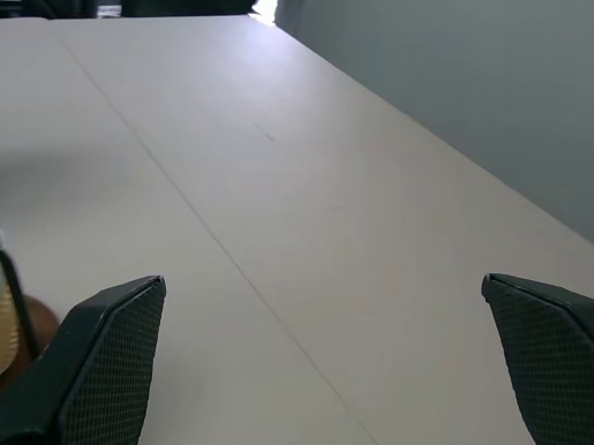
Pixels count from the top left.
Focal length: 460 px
- How far away does the surface at column 72, row 38 sit from the point where this was shot, in inches? Reply in plain English.
- 25.6 inches.
- Depth check: which is nearer the camera, the surface at column 589, row 427 or the surface at column 298, row 140? Reply in plain English.
- The surface at column 589, row 427 is nearer the lens.
- Checking: how far is the surface at column 298, row 140 from the surface at column 235, row 319, in inches? Reply in plain English.
- Just about 11.5 inches.
- Please estimate how far the surface at column 568, row 406 lies from the surface at column 341, row 390. [inches] Reply in plain English.
- Looks like 10.6 inches.
- How far apart are the surface at column 589, row 427 and the surface at column 565, row 348 in real space, point to point, in inches? Reply in plain English.
- Best guess: 0.5 inches.
- What depth does the camera see the surface at column 565, row 348 at, in inches? Reply in plain English.
- It's about 3.0 inches away.
- Estimate depth: the surface at column 341, row 390. [inches] Reply in plain English.
- About 12.8 inches from the camera.
